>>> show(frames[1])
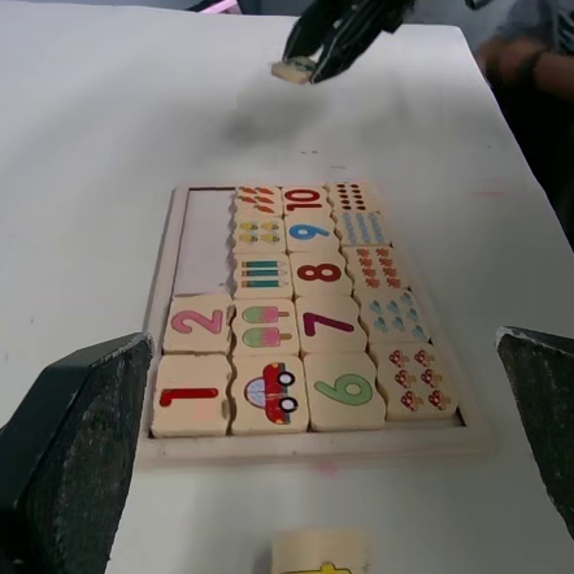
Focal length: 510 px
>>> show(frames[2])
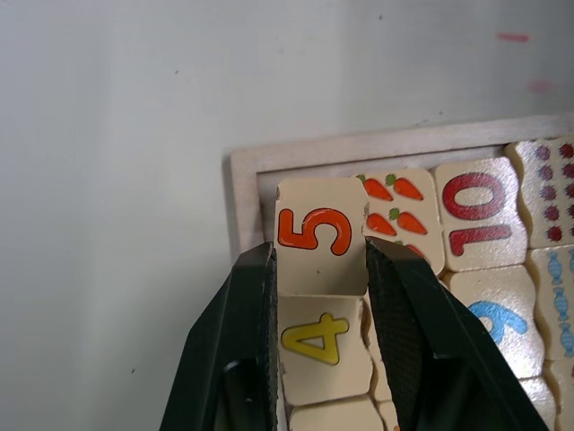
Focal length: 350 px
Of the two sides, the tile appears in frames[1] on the left.
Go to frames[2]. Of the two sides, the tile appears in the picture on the right.
